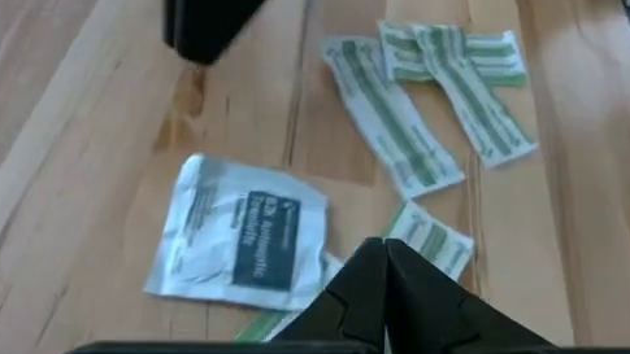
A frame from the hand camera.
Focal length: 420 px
Interpolating halfway from the white square packet at x=242, y=231 toward the green-and-white strip, is the new point to the right or left of where you started?
Answer: right
Should I advise someone starting from the white square packet at x=242, y=231 to search to the right in the image for the green-and-white strip?
Answer: yes
